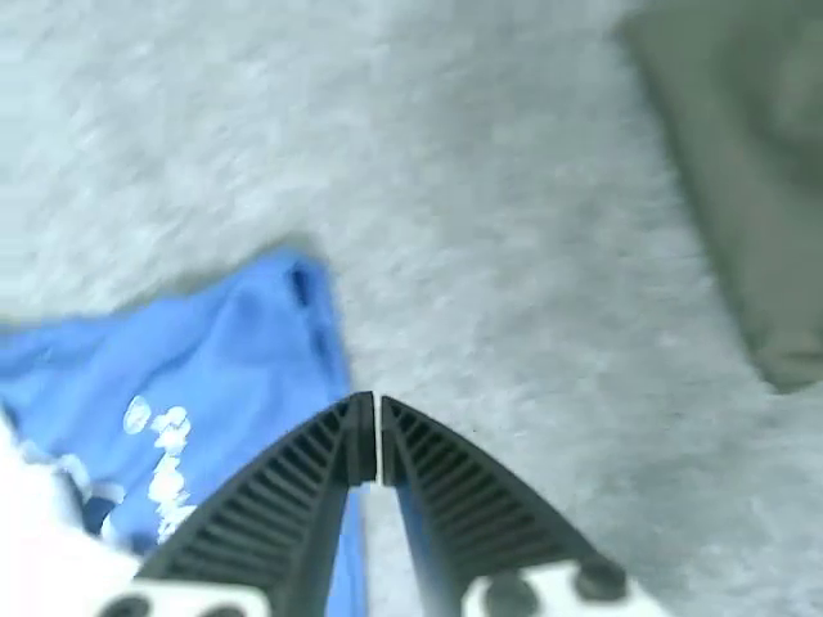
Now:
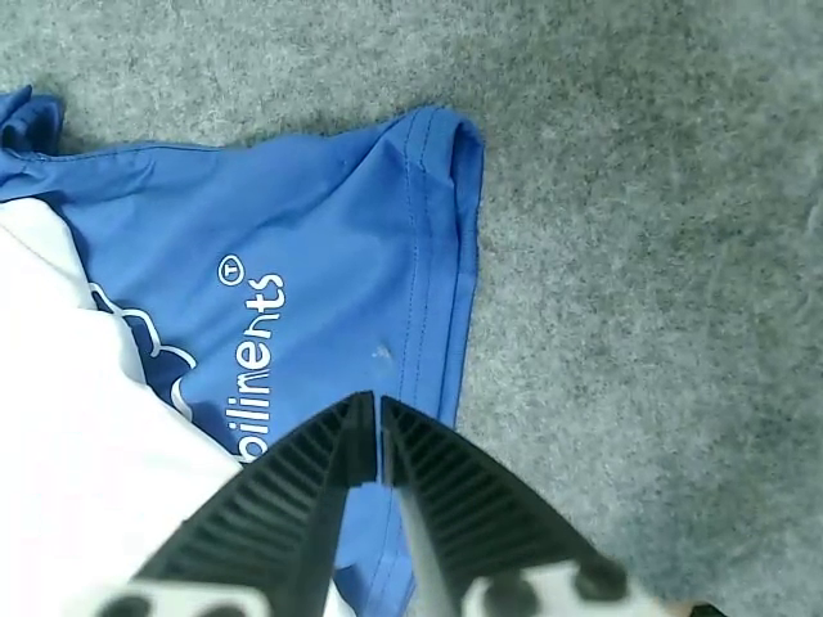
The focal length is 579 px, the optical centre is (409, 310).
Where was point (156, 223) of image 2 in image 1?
[67, 387]
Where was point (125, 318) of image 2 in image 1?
[60, 466]
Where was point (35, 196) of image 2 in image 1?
out of view
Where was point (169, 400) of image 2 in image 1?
[100, 535]
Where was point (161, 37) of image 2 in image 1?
[50, 235]
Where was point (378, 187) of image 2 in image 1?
[238, 326]
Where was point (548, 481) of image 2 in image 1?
hidden
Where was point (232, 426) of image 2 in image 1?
hidden
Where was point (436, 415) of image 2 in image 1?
hidden
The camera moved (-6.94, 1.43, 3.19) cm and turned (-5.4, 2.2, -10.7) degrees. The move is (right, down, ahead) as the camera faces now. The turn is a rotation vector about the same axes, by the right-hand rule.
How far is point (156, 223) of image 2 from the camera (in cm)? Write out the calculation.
Same point in image 1: (67, 387)
Lens distortion: small
Corrected for the turn = (67, 387) rotated by (5.4, -2.2, 10.7) degrees = (34, 265)
Shift in x = 34 - 156 = -122 px
Pixels from centre = 34 - 409 = -375 px
Depth = (focal length * move right - pixels from centre * move ahead) / shift = (579 * (-6.94) - (-375) * 3.19) / (-122) = (-4018.26 - (-1196.25)) / (-122) = -2822.01 / (-122) = 23.1 cm
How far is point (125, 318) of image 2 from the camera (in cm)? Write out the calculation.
Same point in image 1: (60, 466)
Lens distortion: small
Corrected for the turn = (60, 466) rotated by (5.4, -2.2, 10.7) degrees = (17, 343)
Shift in x = 17 - 125 = -108 px
Pixels from centre = 17 - 409 = -392 px
Depth = (focal length * move right - pixels from centre * move ahead) / shift = (579 * (-6.94) - (-392) * 3.19) / (-108) = (-4018.26 - (-1250.48)) / (-108) = -2767.78 / (-108) = 25.6 cm
